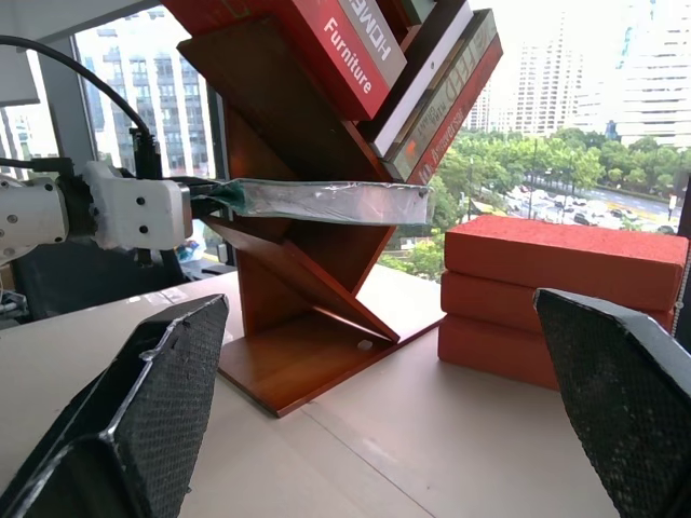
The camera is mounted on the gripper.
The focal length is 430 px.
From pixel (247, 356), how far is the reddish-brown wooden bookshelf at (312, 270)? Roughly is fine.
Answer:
7 inches
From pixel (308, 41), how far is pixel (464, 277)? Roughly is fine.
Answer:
12 inches
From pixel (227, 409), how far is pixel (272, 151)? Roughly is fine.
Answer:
12 inches
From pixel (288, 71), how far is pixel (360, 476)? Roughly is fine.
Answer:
14 inches
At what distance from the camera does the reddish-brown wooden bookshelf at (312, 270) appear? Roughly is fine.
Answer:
17 inches
